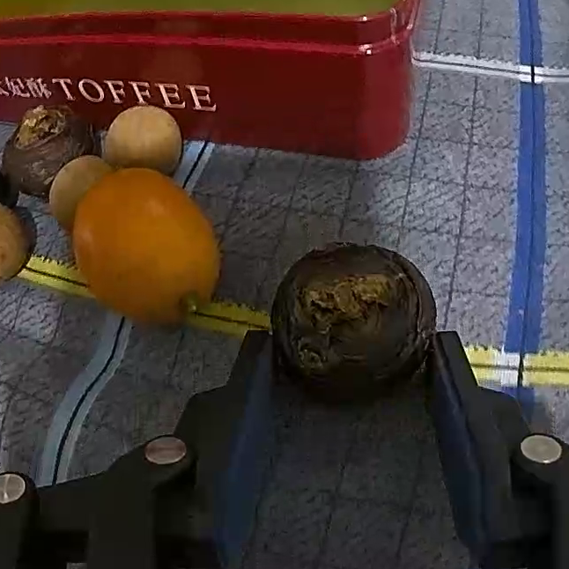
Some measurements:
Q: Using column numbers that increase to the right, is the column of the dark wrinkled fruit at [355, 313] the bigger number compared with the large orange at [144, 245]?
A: yes
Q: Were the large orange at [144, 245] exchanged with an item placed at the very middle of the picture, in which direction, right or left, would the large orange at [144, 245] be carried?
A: right
